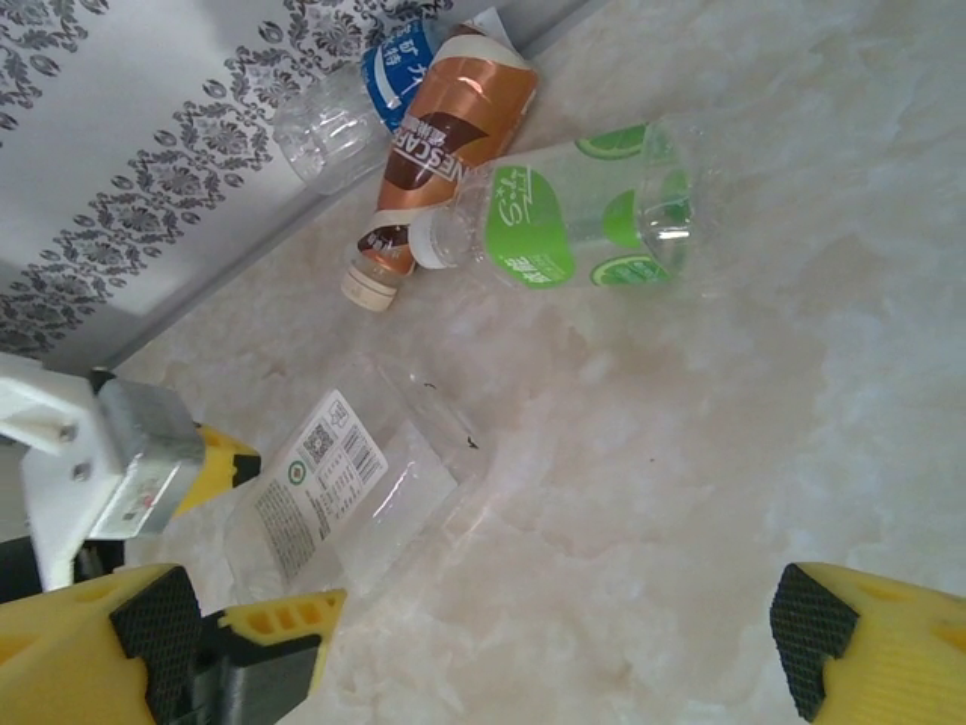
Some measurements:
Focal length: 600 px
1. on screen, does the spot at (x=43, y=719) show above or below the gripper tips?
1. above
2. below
2.
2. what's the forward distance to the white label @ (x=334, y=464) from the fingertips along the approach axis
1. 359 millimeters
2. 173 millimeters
2.
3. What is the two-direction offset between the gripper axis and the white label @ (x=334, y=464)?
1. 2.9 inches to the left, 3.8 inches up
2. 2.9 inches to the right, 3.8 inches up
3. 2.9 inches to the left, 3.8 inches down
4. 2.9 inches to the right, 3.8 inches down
3.
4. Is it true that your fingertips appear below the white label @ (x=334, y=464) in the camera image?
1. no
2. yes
2.
